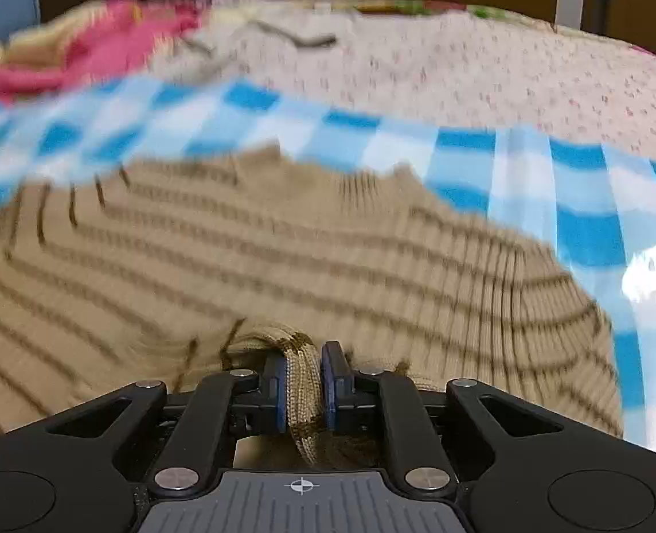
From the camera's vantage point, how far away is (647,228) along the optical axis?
26.9 centimetres

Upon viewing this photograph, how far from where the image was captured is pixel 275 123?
1.338 ft

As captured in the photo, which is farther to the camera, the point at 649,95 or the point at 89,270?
the point at 649,95

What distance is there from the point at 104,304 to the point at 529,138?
388 millimetres

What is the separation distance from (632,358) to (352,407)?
209mm

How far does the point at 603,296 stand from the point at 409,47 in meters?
0.450

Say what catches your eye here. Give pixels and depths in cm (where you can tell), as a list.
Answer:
- sweater (246,249): 28.4 cm
- sleeve (303,399)

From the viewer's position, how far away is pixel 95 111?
450 millimetres

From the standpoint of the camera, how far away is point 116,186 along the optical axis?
342mm

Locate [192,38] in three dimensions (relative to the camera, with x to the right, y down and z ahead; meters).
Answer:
(-0.237, -0.403, 0.655)

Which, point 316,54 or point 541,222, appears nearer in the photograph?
point 541,222

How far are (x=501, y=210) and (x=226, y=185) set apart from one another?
0.219 meters

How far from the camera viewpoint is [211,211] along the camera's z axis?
1.021 feet

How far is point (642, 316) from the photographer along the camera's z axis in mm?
221

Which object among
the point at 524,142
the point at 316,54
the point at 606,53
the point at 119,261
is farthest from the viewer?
the point at 606,53

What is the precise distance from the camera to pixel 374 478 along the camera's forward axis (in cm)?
6.0

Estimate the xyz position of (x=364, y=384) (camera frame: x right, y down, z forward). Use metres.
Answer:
(0.009, 0.029, 0.103)

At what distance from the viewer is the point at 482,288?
25.7 centimetres
